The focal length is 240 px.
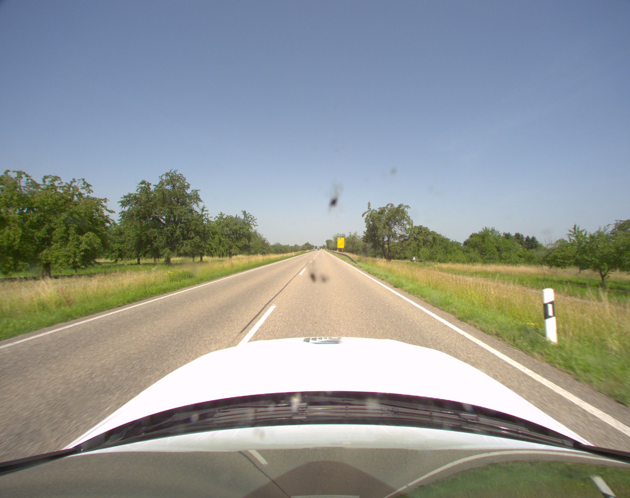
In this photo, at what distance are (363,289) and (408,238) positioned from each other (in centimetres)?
2355

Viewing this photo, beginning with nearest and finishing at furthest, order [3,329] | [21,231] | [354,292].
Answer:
[3,329] → [354,292] → [21,231]

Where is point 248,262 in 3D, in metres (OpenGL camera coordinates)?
(-7.56, -1.51, -25.07)

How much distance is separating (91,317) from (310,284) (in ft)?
21.8

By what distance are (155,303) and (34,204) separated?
1643 centimetres

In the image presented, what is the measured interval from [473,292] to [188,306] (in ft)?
29.2

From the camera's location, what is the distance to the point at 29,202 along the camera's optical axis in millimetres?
15447

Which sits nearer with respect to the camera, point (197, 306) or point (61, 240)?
point (197, 306)

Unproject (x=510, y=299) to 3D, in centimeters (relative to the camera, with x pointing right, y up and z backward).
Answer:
(557, -150, -687)

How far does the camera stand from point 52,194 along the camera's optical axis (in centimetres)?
1558

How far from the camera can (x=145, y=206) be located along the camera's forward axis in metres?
25.9

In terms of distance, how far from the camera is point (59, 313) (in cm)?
537

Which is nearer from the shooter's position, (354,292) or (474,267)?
(354,292)

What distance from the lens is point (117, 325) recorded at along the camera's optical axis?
473 cm

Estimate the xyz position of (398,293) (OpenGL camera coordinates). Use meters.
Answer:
(2.63, -1.50, -7.87)

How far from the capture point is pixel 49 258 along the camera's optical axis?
1559 cm

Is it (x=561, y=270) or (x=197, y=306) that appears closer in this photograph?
(x=197, y=306)

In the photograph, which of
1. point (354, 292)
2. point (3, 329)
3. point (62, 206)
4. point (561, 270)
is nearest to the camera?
point (3, 329)

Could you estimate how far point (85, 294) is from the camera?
305 inches

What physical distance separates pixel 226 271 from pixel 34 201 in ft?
41.8

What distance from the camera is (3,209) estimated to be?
14486mm

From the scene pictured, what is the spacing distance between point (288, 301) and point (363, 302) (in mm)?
2115

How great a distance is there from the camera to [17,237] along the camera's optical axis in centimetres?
1409
